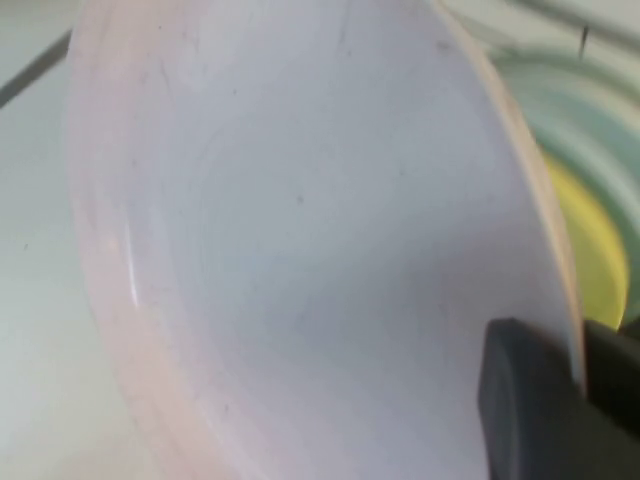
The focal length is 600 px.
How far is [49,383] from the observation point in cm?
50.1

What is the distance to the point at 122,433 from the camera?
467 millimetres

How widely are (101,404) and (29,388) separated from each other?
6.8 cm

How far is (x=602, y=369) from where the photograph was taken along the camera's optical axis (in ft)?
0.314

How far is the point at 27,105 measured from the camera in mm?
635

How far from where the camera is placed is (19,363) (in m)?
0.516

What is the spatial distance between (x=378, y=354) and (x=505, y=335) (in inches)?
1.79

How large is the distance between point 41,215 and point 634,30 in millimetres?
548

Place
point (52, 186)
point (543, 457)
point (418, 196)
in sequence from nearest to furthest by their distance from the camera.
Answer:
point (543, 457)
point (418, 196)
point (52, 186)

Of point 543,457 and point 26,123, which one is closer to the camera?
point 543,457

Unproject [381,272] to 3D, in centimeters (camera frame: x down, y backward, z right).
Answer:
(0.6, -14.3, 1.7)

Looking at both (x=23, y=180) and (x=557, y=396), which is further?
(x=23, y=180)

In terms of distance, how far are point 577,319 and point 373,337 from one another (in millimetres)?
52

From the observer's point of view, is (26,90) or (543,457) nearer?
(543,457)

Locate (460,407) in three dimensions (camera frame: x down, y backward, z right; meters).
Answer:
(0.037, -0.139, 0.034)

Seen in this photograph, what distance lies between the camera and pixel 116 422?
0.473m

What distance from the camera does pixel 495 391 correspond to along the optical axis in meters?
0.107

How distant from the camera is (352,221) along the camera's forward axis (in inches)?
5.72

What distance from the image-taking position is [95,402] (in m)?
0.485

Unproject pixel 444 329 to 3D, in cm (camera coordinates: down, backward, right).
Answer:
(1.9, -13.6, 3.0)

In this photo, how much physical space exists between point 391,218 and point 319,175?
0.022 m

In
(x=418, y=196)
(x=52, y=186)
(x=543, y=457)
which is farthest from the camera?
(x=52, y=186)
